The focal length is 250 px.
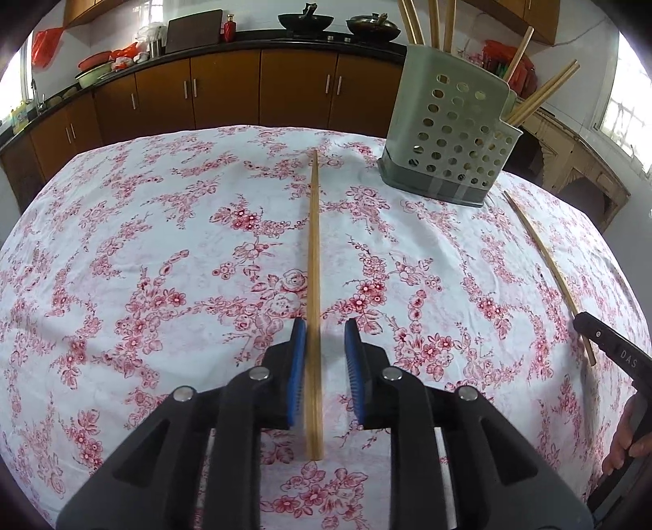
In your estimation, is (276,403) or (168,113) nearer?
(276,403)

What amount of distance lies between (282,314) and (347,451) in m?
0.079

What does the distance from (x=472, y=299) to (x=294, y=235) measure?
134mm

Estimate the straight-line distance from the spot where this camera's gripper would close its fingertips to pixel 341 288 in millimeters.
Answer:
30

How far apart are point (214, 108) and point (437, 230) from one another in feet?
4.451

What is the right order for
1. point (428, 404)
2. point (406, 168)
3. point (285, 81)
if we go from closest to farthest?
point (428, 404)
point (406, 168)
point (285, 81)

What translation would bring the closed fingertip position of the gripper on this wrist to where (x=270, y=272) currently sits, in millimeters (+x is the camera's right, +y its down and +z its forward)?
(-33, -31, 18)

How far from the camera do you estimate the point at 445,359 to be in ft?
0.410

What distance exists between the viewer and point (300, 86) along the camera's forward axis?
3.317ft

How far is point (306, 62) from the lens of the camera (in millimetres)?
907

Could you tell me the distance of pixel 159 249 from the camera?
0.148 meters

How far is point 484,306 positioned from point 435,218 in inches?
3.67

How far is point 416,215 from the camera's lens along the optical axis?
0.204 metres

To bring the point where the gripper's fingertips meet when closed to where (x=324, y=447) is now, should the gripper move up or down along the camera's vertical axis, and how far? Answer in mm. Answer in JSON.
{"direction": "down", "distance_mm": 47}

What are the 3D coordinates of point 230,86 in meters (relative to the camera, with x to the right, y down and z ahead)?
(-0.482, -0.909, 0.960)

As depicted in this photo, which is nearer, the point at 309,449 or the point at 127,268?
the point at 309,449

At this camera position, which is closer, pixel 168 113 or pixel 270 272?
pixel 270 272

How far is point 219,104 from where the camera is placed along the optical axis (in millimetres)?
1031

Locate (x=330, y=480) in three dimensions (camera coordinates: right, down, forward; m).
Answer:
(0.002, 0.095, 0.080)

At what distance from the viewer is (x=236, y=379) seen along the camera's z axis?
0.071 metres

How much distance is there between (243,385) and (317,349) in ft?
0.188

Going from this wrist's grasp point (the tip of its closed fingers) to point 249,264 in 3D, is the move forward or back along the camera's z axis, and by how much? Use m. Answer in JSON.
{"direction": "forward", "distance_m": 0.020}

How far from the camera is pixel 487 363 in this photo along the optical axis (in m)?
0.124

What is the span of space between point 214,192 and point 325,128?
1.230 meters

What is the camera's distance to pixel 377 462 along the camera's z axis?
0.087 metres

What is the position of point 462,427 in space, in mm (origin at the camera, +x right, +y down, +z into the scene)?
(39, 46, 52)

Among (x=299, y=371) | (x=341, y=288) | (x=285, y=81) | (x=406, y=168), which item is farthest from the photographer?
(x=285, y=81)
